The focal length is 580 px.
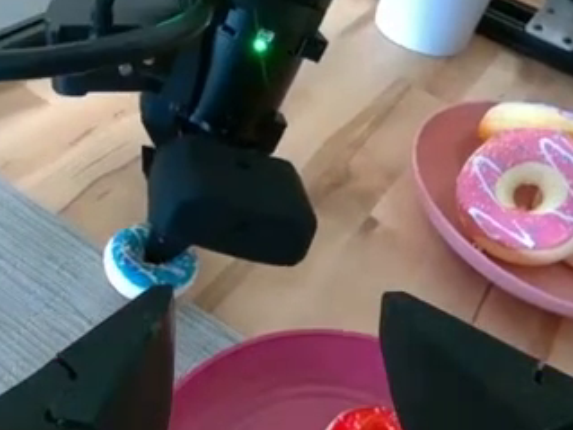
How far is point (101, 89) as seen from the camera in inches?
9.75

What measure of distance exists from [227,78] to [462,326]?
0.586 feet

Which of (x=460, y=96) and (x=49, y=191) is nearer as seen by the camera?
(x=49, y=191)

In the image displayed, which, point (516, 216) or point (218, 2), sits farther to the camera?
point (516, 216)

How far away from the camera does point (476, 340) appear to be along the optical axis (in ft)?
0.284

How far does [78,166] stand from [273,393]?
0.199 metres

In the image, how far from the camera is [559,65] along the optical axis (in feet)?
1.988

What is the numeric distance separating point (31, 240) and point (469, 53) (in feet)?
1.574

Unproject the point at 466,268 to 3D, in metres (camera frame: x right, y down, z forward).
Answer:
(0.115, 0.035, 0.390)

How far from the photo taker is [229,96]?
251 mm

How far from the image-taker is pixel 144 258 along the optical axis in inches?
11.91

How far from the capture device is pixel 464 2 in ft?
1.773

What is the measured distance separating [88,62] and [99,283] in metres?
0.173

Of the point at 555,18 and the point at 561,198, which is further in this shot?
the point at 555,18

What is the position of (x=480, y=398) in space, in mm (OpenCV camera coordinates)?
(24, 23, 76)

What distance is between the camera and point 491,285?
38.3 cm

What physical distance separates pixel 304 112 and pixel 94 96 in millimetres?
166

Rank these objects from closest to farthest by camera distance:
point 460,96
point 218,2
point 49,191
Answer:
point 218,2 < point 49,191 < point 460,96

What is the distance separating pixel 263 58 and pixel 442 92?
0.340 metres

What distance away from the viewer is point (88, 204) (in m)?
0.353

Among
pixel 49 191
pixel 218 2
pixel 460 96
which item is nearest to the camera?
pixel 218 2

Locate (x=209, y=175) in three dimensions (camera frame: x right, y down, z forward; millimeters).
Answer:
(-30, -15, 219)

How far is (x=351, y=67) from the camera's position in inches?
21.32
